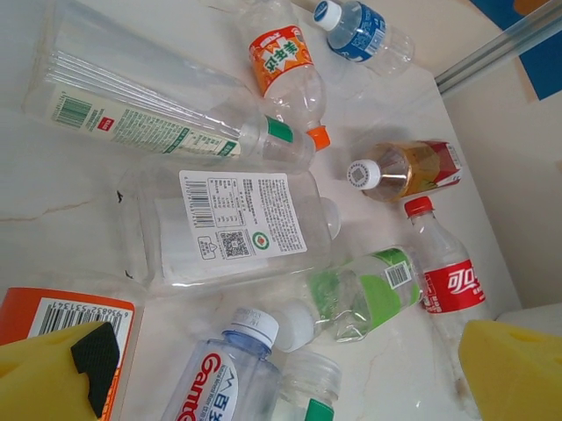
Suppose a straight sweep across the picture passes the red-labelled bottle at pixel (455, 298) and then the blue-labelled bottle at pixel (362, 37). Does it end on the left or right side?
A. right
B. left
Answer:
B. left
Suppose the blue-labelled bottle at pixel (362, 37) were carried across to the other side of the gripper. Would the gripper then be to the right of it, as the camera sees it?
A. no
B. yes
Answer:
B. yes
